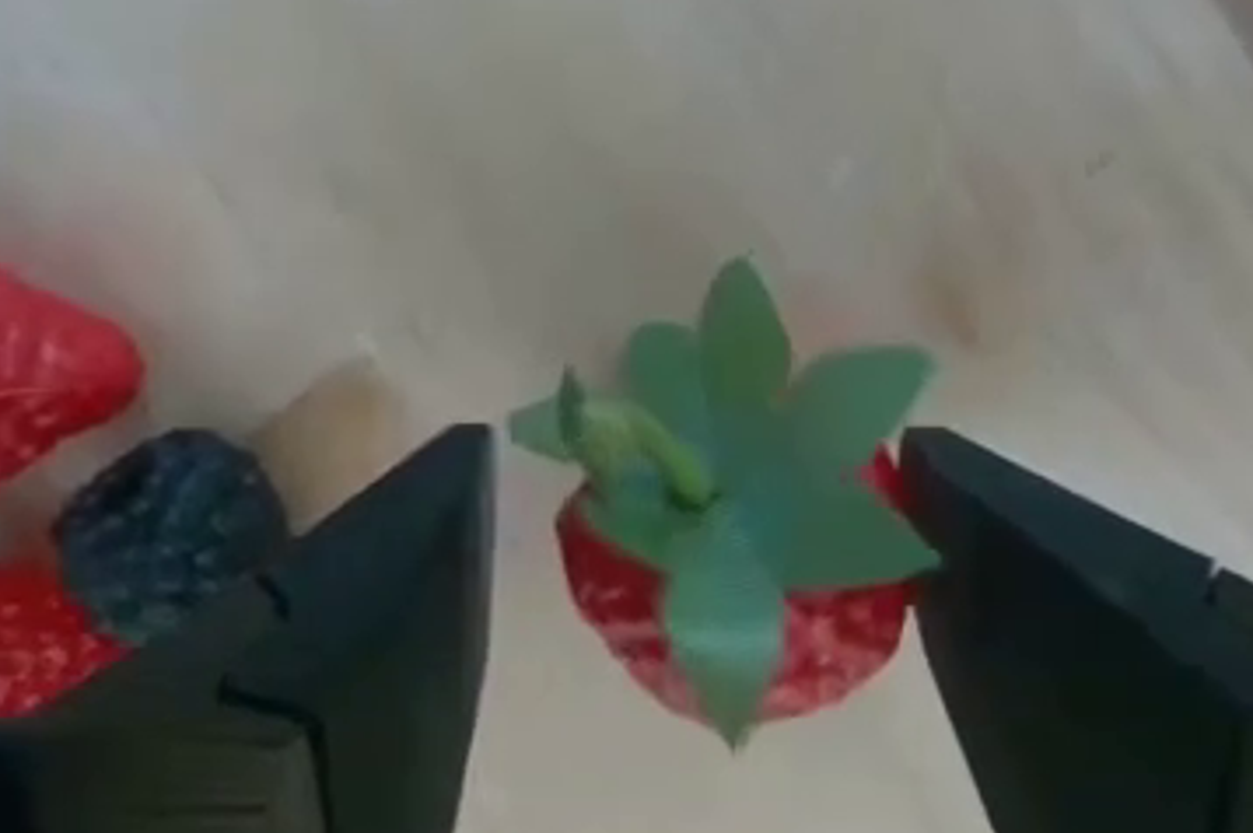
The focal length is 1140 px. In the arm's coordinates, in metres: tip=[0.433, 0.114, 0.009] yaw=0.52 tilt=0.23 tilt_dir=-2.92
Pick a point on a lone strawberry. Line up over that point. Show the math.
Lone strawberry: at (719, 568)
Where the gripper would land: (729, 480)
Error right in the picture ≈ 0.001 m
Error up in the picture ≈ 0.000 m
Picture right, in the arm's axes = (cos(yaw), sin(yaw)) = (cos(0.52), sin(0.52)) = (0.868, 0.497)
Picture up, in the arm's axes = (-sin(yaw), cos(yaw)) = (-0.497, 0.868)
Move = error right × picture right + error up × picture up = 0.001 × (0.868, 0.497) + 0.000 × (-0.497, 0.868) = (0.001, 0.000) m
Target = tip + move = (0.433, 0.114) + (0.001, 0.000) = (0.434, 0.114) m
Length of the move = √(0.001² + 0.000²) = 0.001 m
Lined up before the move (within 0.02 m)? 0.001 < 0.02, so yes
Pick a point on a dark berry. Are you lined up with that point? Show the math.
Dark berry: at (173, 530)
Where the gripper would land: (729, 480)
Error right in the picture ≈ -0.055 m
Error up in the picture ≈ -0.008 m
Picture right, in the arm's axes = (cos(yaw), sin(yaw)) = (cos(0.52), sin(0.52)) = (0.868, 0.497)
Picture up, in the arm's axes = (-sin(yaw), cos(yaw)) = (-0.497, 0.868)
Move = error right × picture right + error up × picture up = -0.055 × (0.868, 0.497) + (-0.008) × (-0.497, 0.868) = (-0.044, -0.034) m
Target = tip + move = (0.433, 0.114) + (-0.044, -0.034) = (0.389, 0.080) m
Length of the move = √((-0.044)² + (-0.034)²) = 0.056 m
Lined up (within 0.02 m)? 0.056 ≥ 0.02, so no
